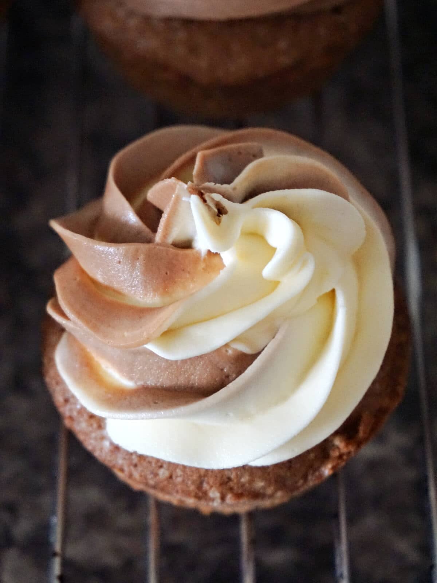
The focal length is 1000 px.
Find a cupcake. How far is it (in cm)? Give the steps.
Location: (226, 317)
Edge pixels: (211, 510), (240, 131)
Span in the image = √((240 − 211)² + (510 − 131)²) = 380 px
True span ≈ 6.9 cm
Distance from the camera = focal length × true span / span in the image = 1000 × 6.9 / 380 = 18.2 cm
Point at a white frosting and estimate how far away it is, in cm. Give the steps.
Location: (274, 308)
Edge pixels: (176, 462), (361, 207)
Span in the image = √((361 − 176)² + (462 − 207)²) = 315 px
True span ≈ 5.6 cm
Distance from the camera = focal length × true span / span in the image = 1000 × 5.6 / 315 = 17.8 cm
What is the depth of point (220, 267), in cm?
17.8
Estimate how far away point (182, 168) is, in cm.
19.0
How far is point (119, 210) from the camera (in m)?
0.189
